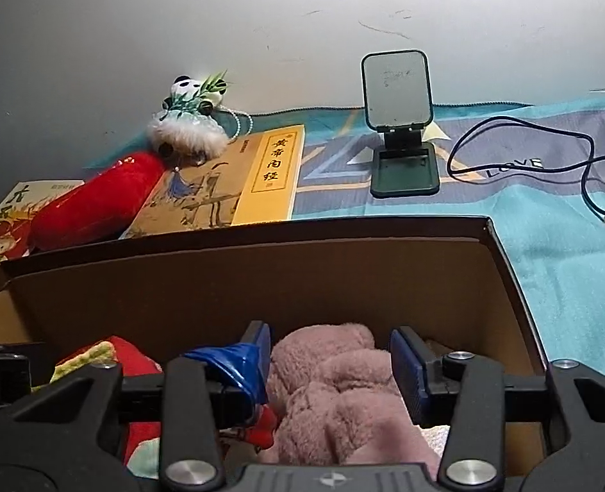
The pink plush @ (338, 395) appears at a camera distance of 7.8 in.
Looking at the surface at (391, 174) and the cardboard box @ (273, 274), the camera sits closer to the cardboard box @ (273, 274).
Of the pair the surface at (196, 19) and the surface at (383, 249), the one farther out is the surface at (196, 19).
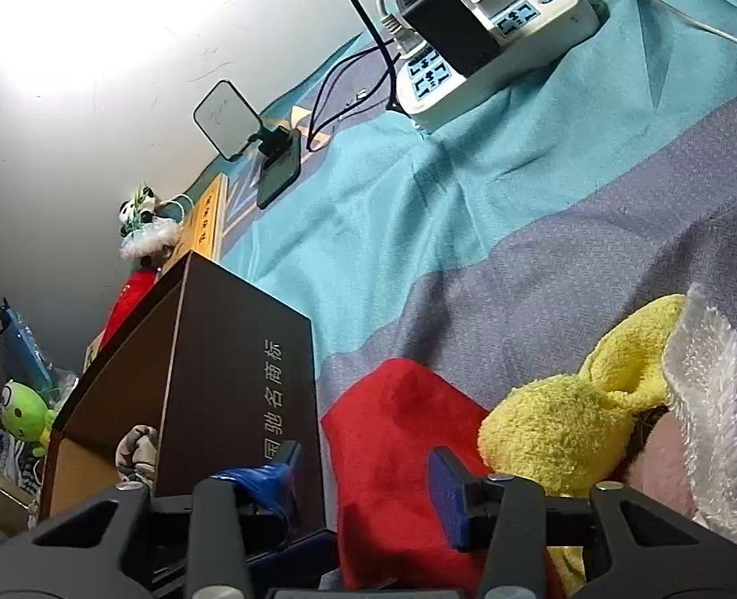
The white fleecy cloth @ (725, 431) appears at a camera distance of 3.3 in.
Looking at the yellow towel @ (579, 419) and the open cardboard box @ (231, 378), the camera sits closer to the yellow towel.
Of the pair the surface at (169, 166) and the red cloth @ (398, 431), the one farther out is the surface at (169, 166).
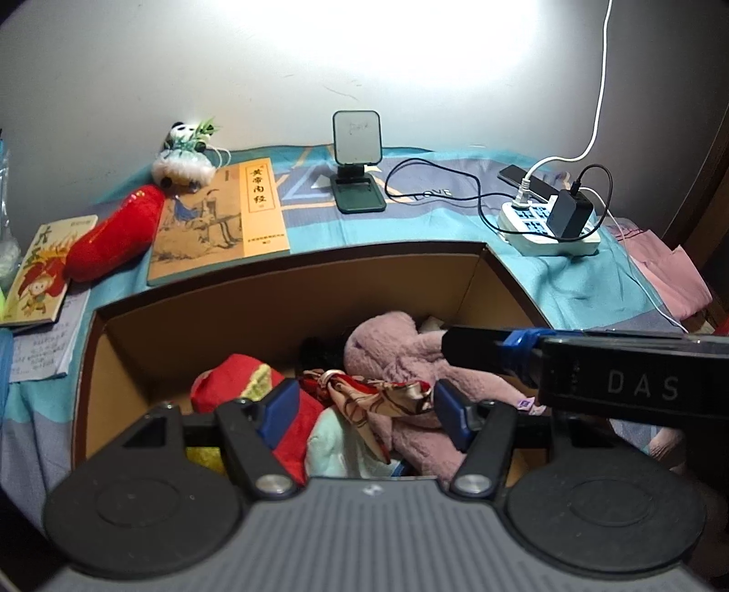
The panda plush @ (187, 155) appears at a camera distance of 16.0 in.
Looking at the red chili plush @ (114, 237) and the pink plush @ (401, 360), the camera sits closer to the pink plush.
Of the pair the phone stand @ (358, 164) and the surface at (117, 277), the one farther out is the phone stand @ (358, 164).
